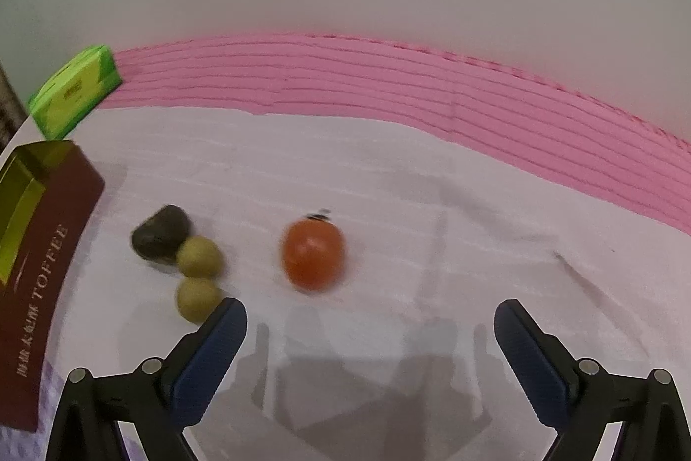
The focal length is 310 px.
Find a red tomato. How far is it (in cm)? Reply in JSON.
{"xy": [313, 255], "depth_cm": 13.7}
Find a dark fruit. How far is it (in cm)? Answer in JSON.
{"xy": [160, 233], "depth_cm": 13.7}
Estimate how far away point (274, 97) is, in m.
0.238
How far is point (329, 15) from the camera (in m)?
0.281
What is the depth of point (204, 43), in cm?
30.4
